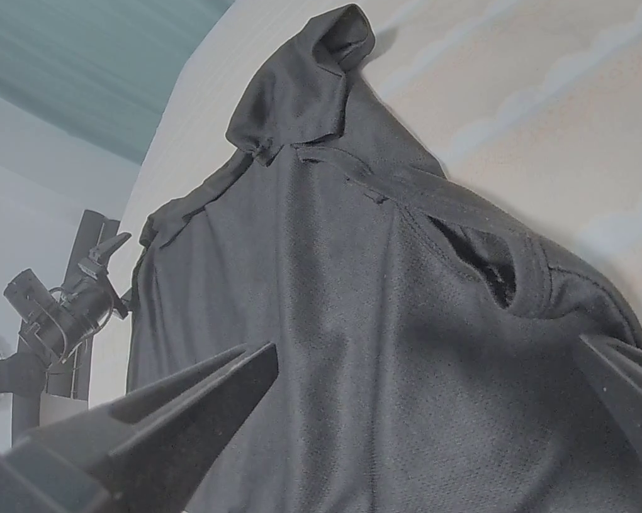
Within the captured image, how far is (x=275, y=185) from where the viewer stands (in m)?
0.271

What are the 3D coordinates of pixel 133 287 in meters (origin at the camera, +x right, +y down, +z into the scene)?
(-0.318, 0.062, 0.550)

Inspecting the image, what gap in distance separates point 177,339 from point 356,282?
25.7 centimetres

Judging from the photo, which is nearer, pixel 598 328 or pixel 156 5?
pixel 598 328

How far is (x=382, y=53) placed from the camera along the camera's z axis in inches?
8.30

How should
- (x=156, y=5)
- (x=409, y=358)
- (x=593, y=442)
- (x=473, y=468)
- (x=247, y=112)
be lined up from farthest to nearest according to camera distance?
1. (x=156, y=5)
2. (x=247, y=112)
3. (x=409, y=358)
4. (x=473, y=468)
5. (x=593, y=442)

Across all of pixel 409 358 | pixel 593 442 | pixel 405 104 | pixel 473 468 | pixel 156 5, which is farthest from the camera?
pixel 156 5

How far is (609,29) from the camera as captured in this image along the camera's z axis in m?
0.086

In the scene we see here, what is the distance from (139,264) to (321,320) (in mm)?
482

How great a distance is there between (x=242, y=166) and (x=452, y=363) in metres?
0.277

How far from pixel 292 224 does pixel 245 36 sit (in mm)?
562

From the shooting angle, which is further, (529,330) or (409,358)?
(409,358)

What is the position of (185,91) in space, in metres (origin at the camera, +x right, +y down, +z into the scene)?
(-0.448, -0.481, 0.934)

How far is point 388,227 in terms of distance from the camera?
0.166 metres

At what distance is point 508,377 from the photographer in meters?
0.105

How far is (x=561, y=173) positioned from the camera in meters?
0.103

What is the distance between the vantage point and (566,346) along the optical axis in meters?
0.090

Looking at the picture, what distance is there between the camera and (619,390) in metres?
0.057

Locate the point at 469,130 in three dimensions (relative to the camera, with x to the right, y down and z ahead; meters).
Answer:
(0.072, -0.062, 0.141)

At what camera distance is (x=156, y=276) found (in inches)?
18.50

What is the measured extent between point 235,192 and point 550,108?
0.962 feet

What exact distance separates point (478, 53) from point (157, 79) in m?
2.142

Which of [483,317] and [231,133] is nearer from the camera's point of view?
[483,317]
